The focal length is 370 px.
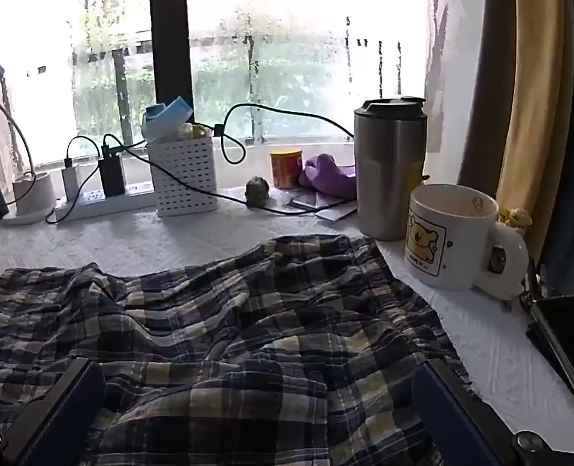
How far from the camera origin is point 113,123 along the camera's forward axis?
0.673 m

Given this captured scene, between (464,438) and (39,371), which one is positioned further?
(39,371)

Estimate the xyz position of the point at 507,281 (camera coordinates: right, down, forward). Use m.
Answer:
(0.215, 0.043, 0.312)

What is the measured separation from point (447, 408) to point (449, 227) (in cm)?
27.5

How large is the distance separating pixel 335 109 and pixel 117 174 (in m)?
0.463

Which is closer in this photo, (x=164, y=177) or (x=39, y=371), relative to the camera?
(x=39, y=371)

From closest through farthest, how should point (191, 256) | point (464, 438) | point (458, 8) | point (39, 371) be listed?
point (464, 438)
point (39, 371)
point (191, 256)
point (458, 8)

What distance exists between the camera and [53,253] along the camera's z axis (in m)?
0.450

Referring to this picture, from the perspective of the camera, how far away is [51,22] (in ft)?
1.773

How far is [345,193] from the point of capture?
555 millimetres

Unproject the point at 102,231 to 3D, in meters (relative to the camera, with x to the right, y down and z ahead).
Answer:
(-0.282, -0.006, 0.519)

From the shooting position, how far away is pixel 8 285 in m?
0.346

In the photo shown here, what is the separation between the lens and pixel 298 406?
177 millimetres

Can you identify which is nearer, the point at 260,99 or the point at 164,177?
the point at 164,177

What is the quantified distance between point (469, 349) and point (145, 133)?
1.709 ft

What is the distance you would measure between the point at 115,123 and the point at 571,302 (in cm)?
79.6

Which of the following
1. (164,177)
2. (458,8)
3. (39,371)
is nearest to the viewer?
(39,371)

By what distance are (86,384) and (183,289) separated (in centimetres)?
27.0

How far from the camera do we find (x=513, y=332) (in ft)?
0.937

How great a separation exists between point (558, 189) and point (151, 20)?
861 mm

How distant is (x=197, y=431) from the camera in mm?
156

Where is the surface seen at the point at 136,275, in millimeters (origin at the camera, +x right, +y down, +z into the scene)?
(-176, 49, 405)

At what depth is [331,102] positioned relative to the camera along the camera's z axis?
2.462ft
